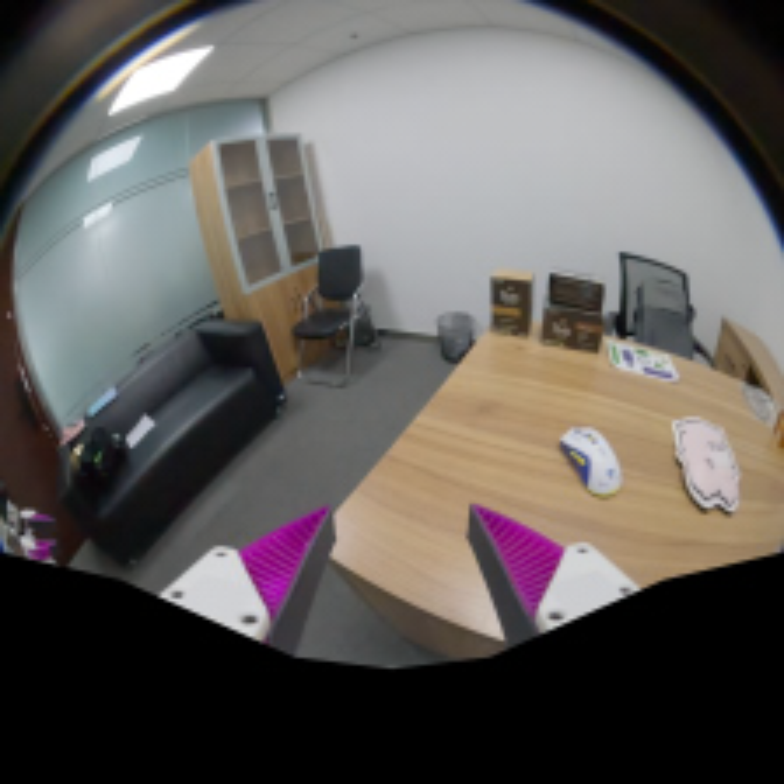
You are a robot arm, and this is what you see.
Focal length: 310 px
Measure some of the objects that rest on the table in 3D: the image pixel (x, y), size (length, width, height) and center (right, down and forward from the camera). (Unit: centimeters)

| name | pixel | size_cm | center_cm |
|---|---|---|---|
| white computer mouse | [596, 463] | [10.7, 5.9, 3.6] | [27.3, 9.6, 34.5] |

